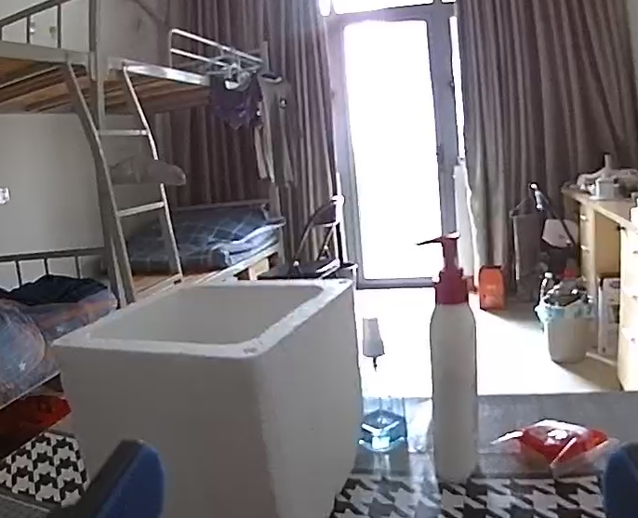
camera range gap the spot at (x=465, y=76) over the spot at (x=517, y=377) = 1.2 metres.
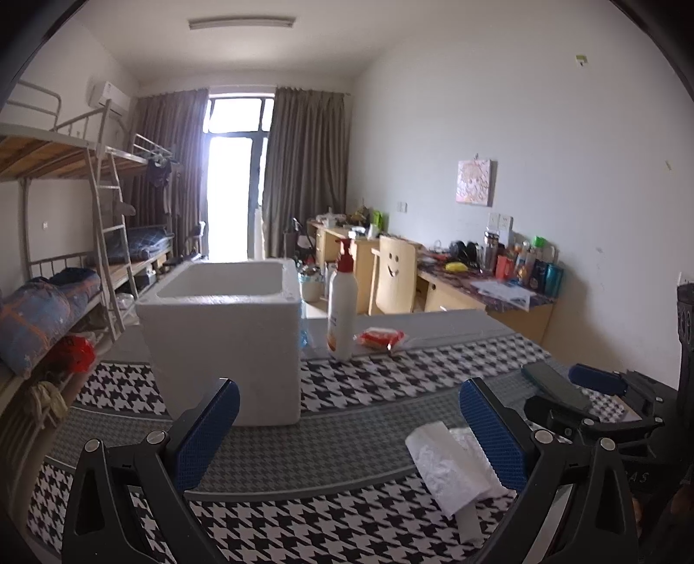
camera range gap the spot at (x=440, y=288) over the spot at (x=471, y=468) = 0.8 metres.
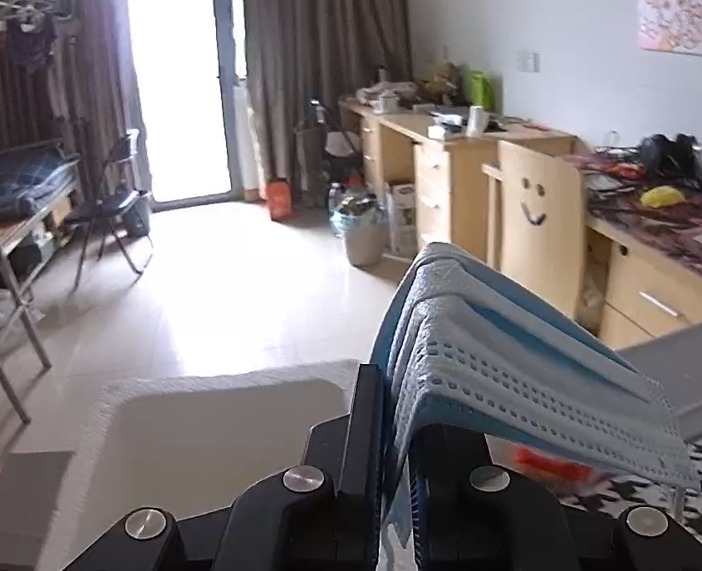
camera range gap the spot at (x=104, y=23) over the spot at (x=474, y=542) = 2.8 metres.
